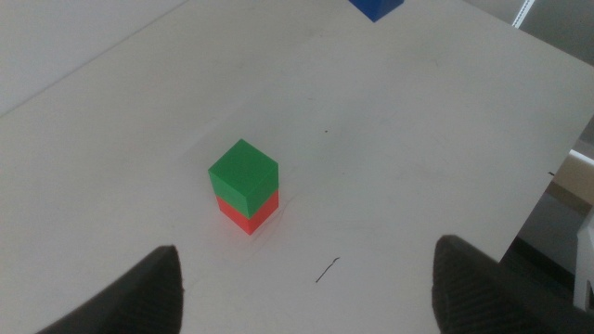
* **hand lateral shift for the red cube at (x=248, y=214):** left: 2.2 in
* **the green cube at (x=243, y=174) left/right of gripper:** left
* **fingertip plane to the red cube at (x=248, y=214):** 11.7 in
